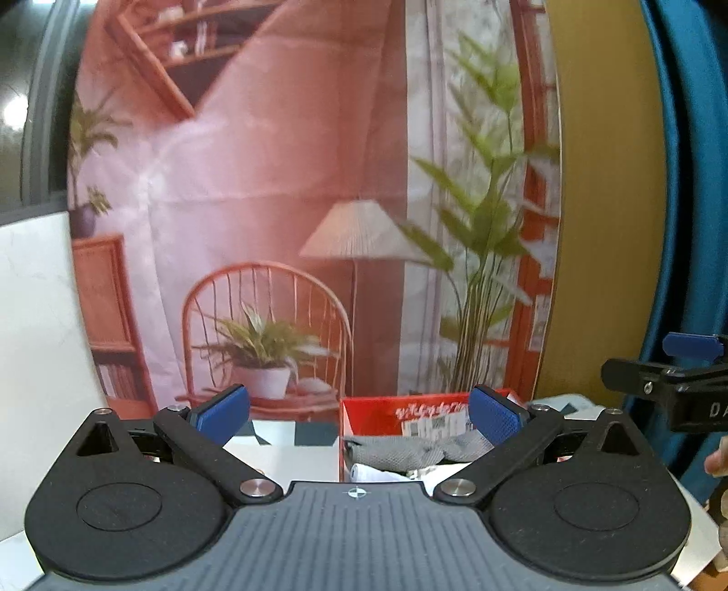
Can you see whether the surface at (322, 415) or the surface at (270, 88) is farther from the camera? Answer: The more distant is the surface at (322, 415).
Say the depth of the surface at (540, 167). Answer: About 62.3 cm from the camera.
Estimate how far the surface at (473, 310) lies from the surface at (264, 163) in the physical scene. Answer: 54.7 cm or so.
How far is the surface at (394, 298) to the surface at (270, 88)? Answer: Estimated: 51.8 cm.
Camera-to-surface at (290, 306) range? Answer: The depth is 71.3 cm.
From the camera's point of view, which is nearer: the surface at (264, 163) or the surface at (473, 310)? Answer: Pretty sure it's the surface at (264, 163).
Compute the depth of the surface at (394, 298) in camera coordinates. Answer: 71.5 cm, roughly.
